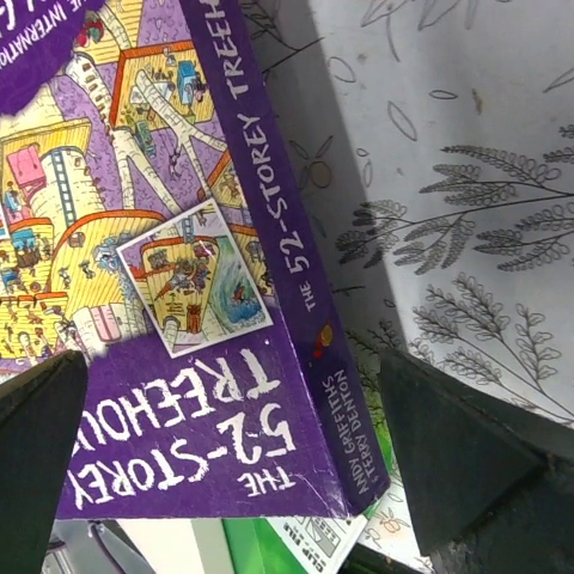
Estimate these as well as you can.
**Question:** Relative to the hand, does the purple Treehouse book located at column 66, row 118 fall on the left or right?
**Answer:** left

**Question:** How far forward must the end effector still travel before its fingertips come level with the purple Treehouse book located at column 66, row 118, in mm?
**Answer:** 54 mm

